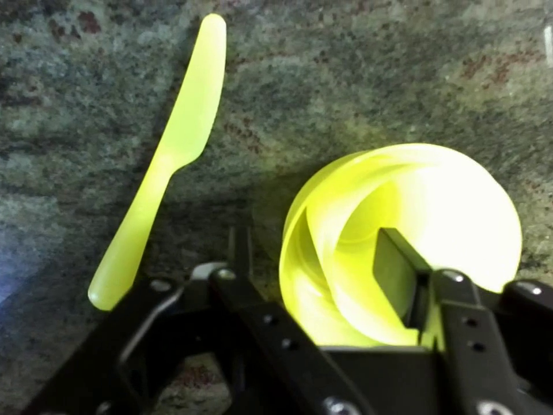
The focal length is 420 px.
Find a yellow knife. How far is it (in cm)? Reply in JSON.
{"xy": [186, 134], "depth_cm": 22.7}
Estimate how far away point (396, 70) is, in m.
0.23
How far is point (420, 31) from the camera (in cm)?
22.4
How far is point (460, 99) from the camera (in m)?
0.24
